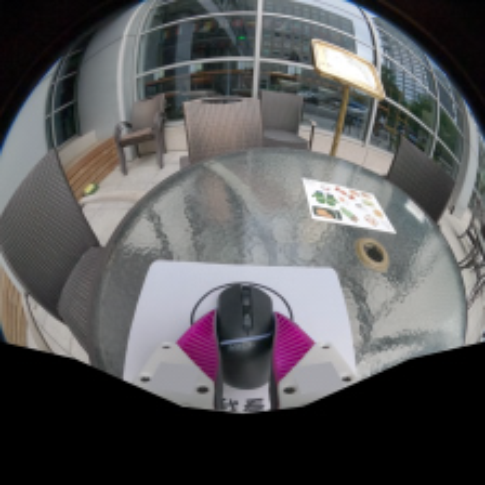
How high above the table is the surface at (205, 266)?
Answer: Its height is 0.000 meters.
